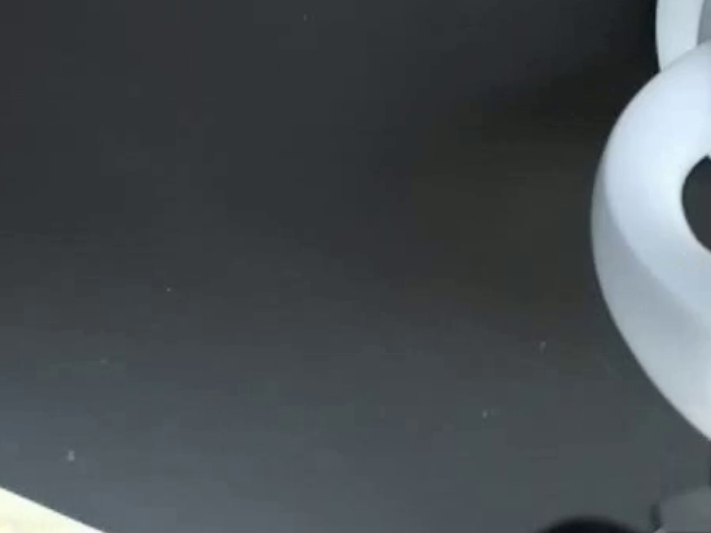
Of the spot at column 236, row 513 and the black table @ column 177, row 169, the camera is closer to the black table @ column 177, row 169.
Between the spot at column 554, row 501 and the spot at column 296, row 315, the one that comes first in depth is the spot at column 296, row 315.
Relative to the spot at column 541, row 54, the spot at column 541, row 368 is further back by 2.5 inches.
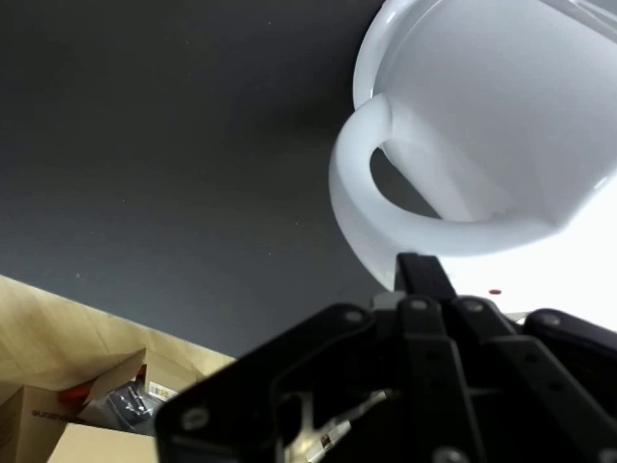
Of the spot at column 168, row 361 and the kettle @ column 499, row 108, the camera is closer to the kettle @ column 499, row 108.
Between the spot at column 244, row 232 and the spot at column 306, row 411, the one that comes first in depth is the spot at column 306, row 411.
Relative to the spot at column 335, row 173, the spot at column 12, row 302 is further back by 40.9 inches.
